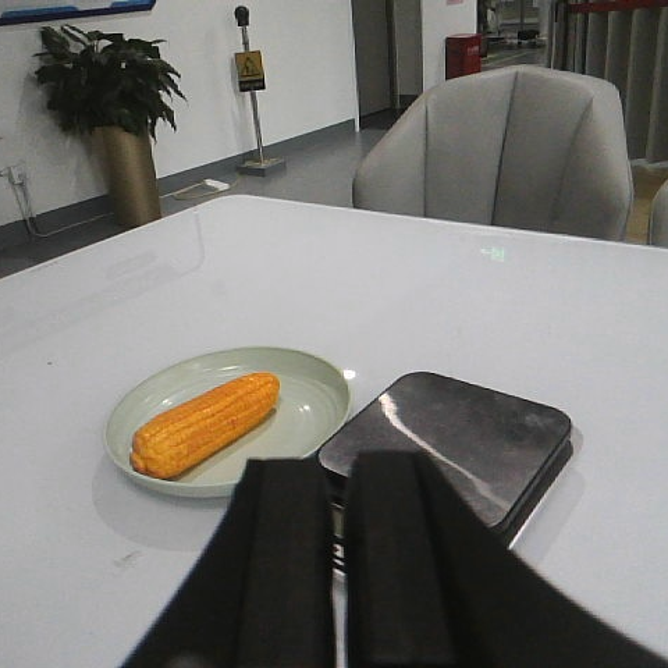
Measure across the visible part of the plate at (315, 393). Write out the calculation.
True size ~ 19.1 cm
Opposite edges: (122, 468), (332, 365)
Size in pixels = sqrt((332 - 122)**2 + (468 - 365)**2) = 234 px
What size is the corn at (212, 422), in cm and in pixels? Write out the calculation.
True size ~ 13.0 cm
Opposite edges: (131, 463), (278, 389)
Size in pixels = sqrt((278 - 131)**2 + (463 - 389)**2) = 165 px
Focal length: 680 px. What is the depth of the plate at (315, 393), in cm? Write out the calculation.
Depth = focal length * true size / size in pixels = 680 * 19.1 / 234 = 55.5 cm
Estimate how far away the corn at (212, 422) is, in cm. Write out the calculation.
Depth = focal length * true size / size in pixels = 680 * 13.0 / 165 = 53.6 cm
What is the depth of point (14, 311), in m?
0.84
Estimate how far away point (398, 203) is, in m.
1.26
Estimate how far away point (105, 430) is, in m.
0.53
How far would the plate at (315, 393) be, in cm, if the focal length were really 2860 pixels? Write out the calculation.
Depth = focal length * true size / size in pixels = 2860 * 19.1 / 234 = 233.4 cm
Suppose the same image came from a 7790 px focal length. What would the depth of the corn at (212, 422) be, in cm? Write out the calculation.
Depth = focal length * true size / size in pixels = 7790 * 13.0 / 165 = 613.8 cm
